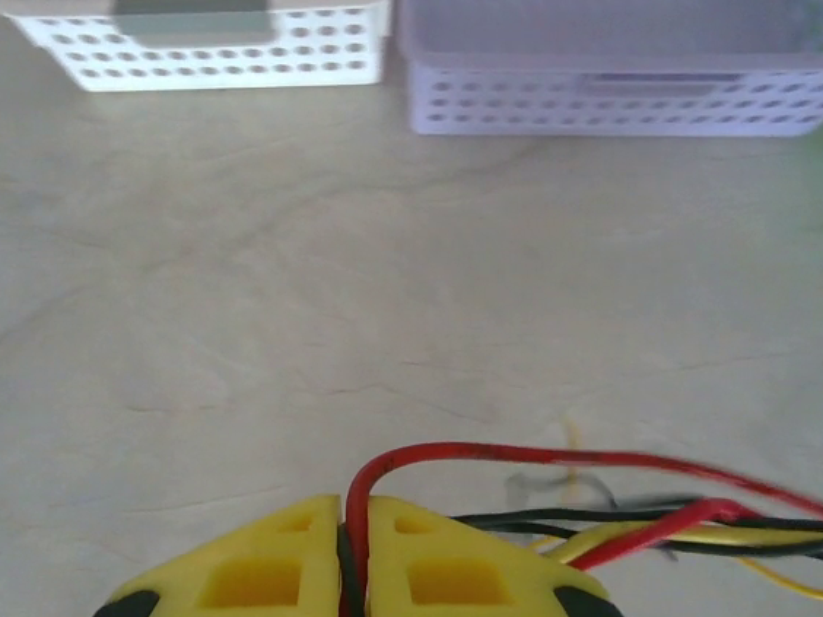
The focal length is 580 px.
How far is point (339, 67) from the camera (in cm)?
33.9
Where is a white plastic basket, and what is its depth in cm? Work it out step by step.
Location: (126, 24)
Endpoints: (16, 25), (388, 25)
Span in pixels = 388 - 16 = 372 px
Real span ~ 19.7 cm
Depth = focal length * real span / span in pixels = 580 * 19.7 / 372 = 30.7 cm
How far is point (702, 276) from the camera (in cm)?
32.0
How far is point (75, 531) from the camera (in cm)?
29.7
